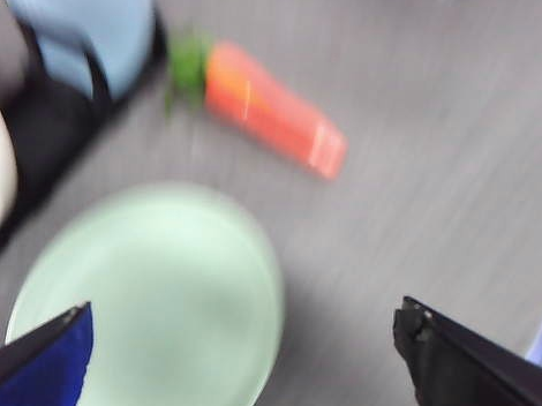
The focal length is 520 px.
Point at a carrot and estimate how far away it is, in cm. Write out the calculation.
Pixel: (217, 76)
Edges: (169, 58), (345, 142)
Span in pixels = sqrt((345 - 169)^2 + (142 - 58)^2) = 195 px
Actual span ≈ 17.5 cm
Depth = focal length * actual span / span in pixels = 520 * 17.5 / 195 = 46.7 cm
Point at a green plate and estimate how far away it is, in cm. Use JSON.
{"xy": [175, 270], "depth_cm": 41.0}
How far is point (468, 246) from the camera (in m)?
0.378
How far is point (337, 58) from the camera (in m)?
0.486
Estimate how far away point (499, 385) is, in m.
0.089
